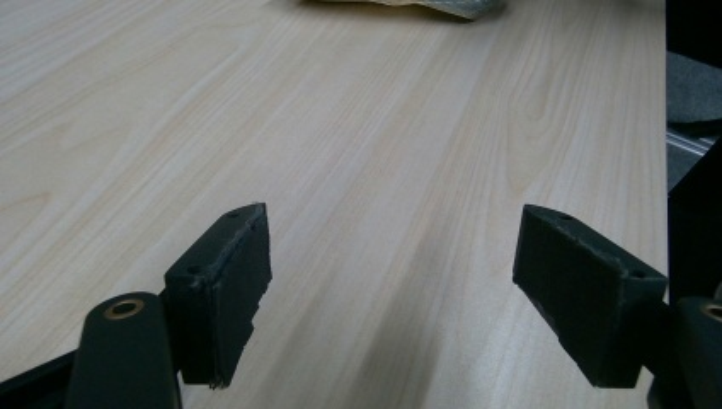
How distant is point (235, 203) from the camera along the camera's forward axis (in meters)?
0.15

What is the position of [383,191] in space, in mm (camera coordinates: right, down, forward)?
(11, -5, 159)

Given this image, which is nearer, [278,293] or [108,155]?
[278,293]

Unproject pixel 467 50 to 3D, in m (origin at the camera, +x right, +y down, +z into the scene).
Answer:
(0.065, -0.092, 0.220)

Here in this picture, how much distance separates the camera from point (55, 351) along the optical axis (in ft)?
0.37

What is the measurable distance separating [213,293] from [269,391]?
64mm

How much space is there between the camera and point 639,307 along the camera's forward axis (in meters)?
0.07

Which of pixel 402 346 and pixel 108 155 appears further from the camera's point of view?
pixel 108 155

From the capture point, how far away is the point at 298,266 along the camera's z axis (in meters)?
0.14

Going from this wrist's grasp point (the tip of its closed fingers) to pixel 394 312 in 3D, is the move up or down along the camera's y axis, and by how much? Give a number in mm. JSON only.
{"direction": "down", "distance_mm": 32}

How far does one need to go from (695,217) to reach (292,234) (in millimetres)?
342

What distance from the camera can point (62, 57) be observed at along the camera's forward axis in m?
0.18

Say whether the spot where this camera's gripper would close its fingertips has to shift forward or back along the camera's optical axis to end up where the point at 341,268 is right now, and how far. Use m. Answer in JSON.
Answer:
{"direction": "forward", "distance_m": 0.025}

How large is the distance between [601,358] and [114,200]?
6.38 inches

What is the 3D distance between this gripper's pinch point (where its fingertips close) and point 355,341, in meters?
0.04

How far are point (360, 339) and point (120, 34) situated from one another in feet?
0.65

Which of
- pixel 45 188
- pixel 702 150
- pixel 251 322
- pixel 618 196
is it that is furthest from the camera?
pixel 702 150

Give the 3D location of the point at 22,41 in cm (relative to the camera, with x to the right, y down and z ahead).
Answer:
(-16.8, -8.1, 18.3)

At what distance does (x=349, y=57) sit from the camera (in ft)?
0.67

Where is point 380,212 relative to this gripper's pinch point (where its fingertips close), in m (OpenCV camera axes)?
(-0.002, -0.003, 0.040)

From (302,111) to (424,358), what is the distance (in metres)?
0.12

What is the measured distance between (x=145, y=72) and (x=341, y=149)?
0.11 m

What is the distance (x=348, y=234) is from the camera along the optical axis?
0.478 ft

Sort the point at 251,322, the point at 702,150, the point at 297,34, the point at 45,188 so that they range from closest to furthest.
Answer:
the point at 251,322
the point at 45,188
the point at 297,34
the point at 702,150

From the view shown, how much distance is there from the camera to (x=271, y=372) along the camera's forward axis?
117 mm

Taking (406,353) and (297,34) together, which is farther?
(297,34)

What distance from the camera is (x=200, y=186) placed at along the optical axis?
15.0 cm
